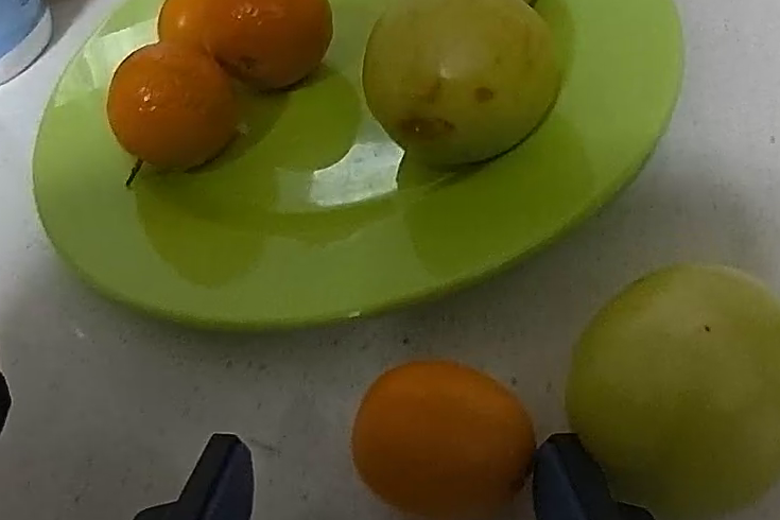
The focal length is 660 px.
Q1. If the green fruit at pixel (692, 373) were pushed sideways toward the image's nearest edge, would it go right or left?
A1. Right

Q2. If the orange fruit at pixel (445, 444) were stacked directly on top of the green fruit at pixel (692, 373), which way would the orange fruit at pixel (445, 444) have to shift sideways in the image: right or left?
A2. Right

